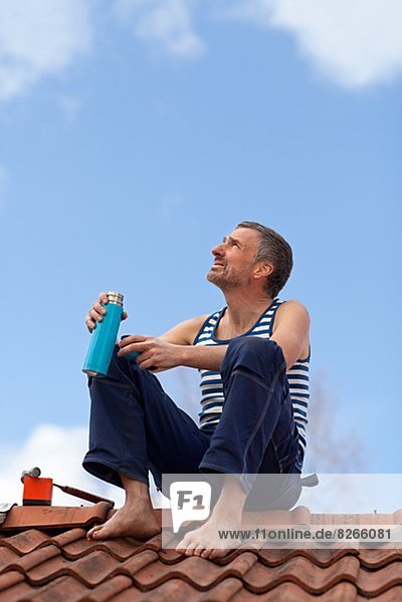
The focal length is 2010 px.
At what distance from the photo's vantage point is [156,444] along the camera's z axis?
8.12 meters

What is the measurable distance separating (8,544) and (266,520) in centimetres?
100

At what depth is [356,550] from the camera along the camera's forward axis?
710 centimetres

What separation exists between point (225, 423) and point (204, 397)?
1.76 m

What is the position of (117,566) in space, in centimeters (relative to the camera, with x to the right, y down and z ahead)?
(-28, 89, 672)

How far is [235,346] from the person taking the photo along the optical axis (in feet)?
24.4

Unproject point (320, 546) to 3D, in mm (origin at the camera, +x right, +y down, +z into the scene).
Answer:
(434, 896, 7340)

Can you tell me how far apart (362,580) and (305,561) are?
1.67 feet

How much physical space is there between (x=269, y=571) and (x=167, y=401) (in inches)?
60.9

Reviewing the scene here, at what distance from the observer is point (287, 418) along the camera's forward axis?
7629 millimetres

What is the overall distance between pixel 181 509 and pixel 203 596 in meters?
1.77

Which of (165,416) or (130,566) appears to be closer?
(130,566)

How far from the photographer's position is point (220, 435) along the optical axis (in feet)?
23.2

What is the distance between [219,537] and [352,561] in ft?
1.52

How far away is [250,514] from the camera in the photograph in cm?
775

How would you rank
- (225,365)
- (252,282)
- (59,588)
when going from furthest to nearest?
(252,282) → (225,365) → (59,588)

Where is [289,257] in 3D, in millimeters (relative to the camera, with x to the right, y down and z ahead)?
(421, -207, 9531)

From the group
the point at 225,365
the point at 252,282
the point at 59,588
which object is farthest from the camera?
the point at 252,282

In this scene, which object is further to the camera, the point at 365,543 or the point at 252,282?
the point at 252,282

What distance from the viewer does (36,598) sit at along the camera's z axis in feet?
18.6

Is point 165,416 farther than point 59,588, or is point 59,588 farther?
point 165,416

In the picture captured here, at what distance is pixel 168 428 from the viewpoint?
809 cm

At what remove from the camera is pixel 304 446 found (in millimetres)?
8273
